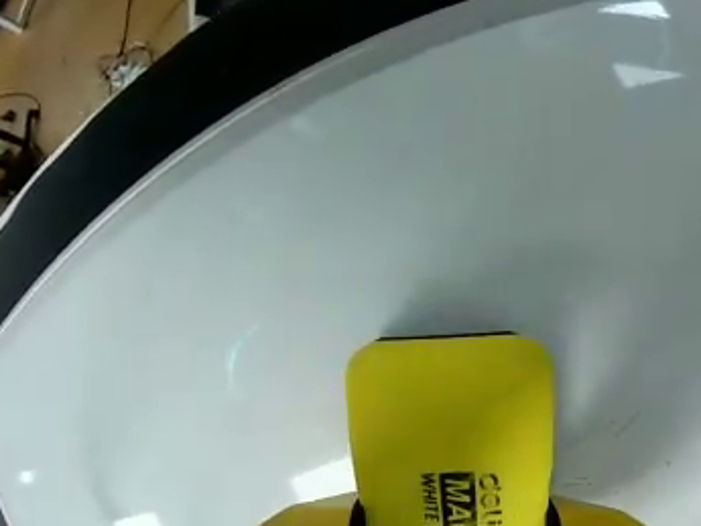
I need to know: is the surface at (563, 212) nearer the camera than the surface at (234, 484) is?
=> yes
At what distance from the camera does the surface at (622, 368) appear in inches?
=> 4.1
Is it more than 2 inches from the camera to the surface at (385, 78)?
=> yes
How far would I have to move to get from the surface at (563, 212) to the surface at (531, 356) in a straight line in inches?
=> 2.1
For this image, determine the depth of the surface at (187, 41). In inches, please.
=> 7.0
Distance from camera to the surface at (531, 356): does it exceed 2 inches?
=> yes
